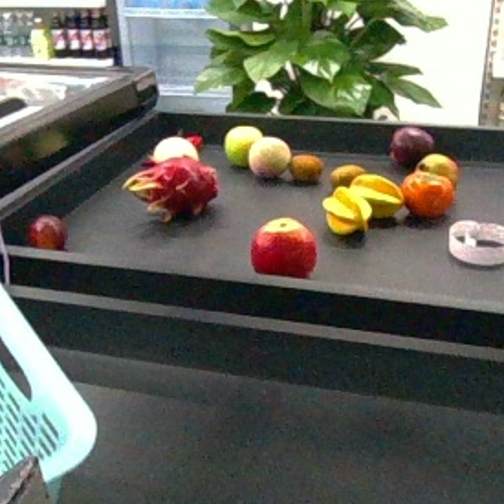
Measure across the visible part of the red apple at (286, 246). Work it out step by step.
True span ≈ 9.3 cm
Endpoints: (252, 243), (318, 250)
Span in pixels = √((318 − 252)² + (250 − 243)²) = 66 px
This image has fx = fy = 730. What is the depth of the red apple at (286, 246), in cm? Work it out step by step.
Distance = focal length × true span ÷ span in pixels = 730 × 9.3 ÷ 66 = 102.9 cm
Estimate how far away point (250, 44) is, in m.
2.231
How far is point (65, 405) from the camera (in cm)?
46.0
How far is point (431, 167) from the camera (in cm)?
126.9
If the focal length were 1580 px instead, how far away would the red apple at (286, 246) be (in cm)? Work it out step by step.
Distance = focal length × true span ÷ span in pixels = 1580 × 9.3 ÷ 66 = 222.6 cm
